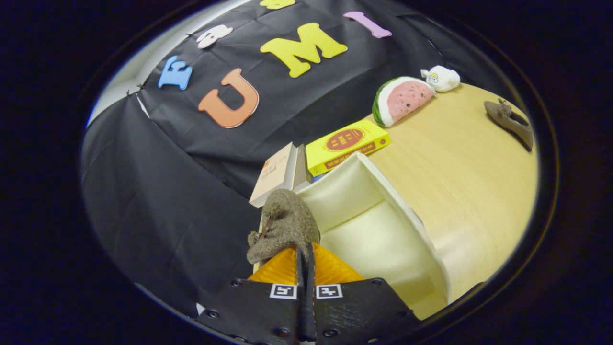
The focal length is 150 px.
1. Estimate the real-world distance between the cover @ (346, 145) and the spot at pixel (334, 73).
roughly 47.8 cm
2. Please tell me the depth of the spot at pixel (339, 65) as seen from the camera.
55.0 cm.
3. How far from the camera would you say the cover @ (346, 145) is?
The cover @ (346, 145) sits about 43.9 cm away.
4. Tell me which of the spot at pixel (200, 98) and the spot at pixel (336, 226) sits nearer to the lens.
The spot at pixel (336, 226) is nearer the lens.
5. I need to know: is the spot at pixel (334, 73) over 120 cm from the camera? Yes or no?
no
